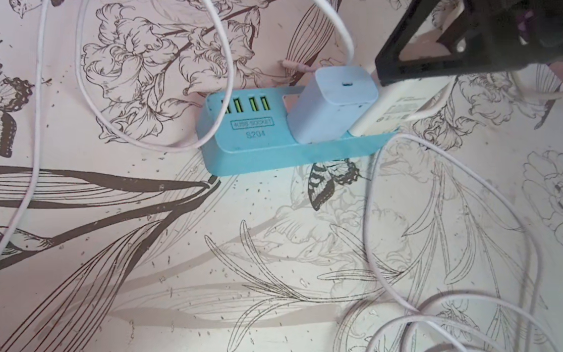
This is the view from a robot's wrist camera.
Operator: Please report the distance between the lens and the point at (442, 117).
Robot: ~15.3 in
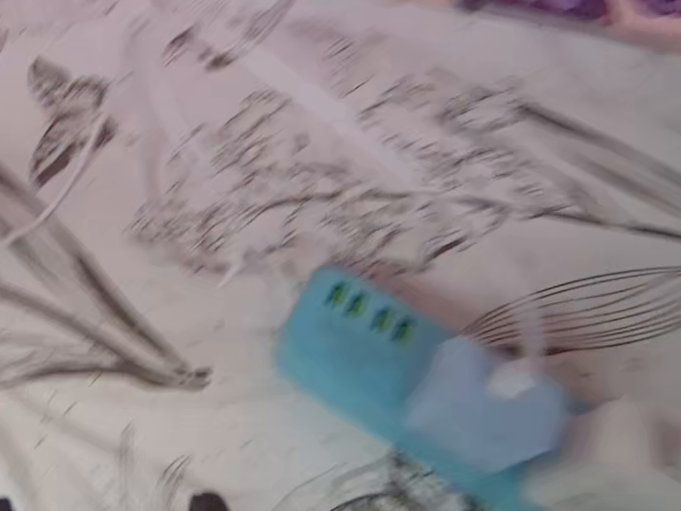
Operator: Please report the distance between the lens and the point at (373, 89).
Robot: ~16.9 in
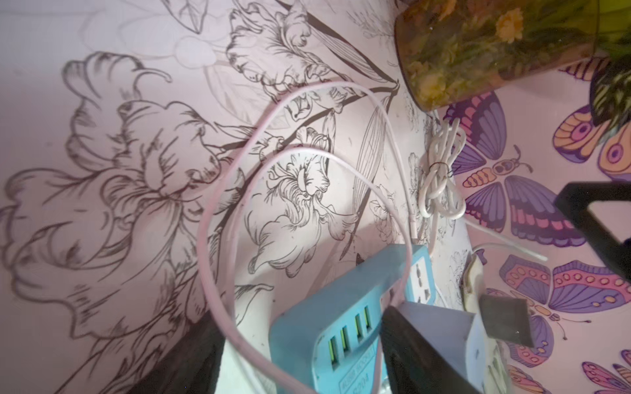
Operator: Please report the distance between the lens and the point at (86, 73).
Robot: ~3.1 in
